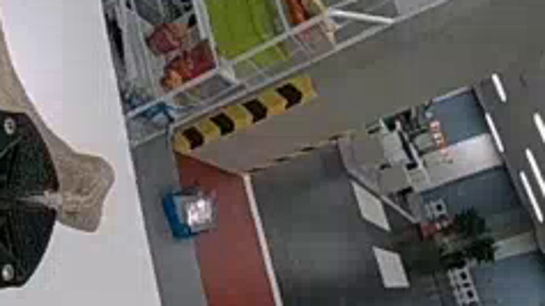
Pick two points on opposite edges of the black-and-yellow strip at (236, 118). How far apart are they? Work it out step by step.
Real size ≈ 80.1 cm
Edges: (174, 146), (311, 85)
Size in pixels = √((311 - 174)² + (146 - 85)²) = 150 px
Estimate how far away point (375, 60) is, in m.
2.25
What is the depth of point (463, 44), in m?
2.30
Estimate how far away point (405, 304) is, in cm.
715.3
